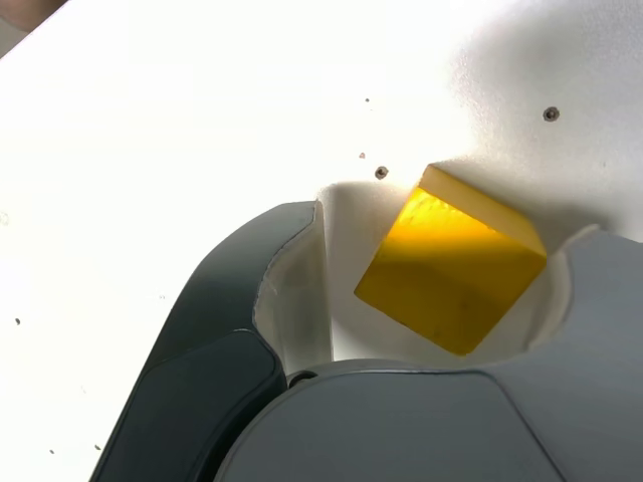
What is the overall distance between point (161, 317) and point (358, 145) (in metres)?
0.14

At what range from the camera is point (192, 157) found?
17.4 centimetres

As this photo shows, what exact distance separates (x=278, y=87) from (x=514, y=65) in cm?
8.2

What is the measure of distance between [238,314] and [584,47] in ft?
0.41

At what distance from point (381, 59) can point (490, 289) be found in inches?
3.34

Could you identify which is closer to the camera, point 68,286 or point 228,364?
point 228,364

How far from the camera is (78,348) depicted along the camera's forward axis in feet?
0.82

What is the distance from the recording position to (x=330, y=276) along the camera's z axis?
0.561 feet

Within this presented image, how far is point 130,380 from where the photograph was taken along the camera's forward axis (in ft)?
0.80

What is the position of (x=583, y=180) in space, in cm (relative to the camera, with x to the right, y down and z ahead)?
(8.6, -2.0, 12.7)

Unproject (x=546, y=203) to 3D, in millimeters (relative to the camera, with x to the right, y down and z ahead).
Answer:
(78, -13, 133)

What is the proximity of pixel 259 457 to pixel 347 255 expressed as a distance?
0.378 ft

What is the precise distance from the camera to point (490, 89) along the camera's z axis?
0.13 m

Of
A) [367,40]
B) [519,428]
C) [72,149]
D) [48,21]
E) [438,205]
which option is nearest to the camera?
[519,428]

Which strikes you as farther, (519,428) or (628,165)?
(628,165)

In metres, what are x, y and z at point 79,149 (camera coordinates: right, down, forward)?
(-0.120, -0.046, 0.195)

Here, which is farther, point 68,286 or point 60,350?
point 60,350

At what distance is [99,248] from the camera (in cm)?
21.3

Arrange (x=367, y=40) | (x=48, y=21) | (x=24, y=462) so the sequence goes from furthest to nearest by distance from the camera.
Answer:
(x=24, y=462) > (x=48, y=21) > (x=367, y=40)

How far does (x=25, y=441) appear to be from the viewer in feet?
1.04

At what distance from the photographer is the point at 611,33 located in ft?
0.37

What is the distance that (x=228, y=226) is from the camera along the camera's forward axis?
0.18 metres

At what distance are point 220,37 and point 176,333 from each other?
124mm
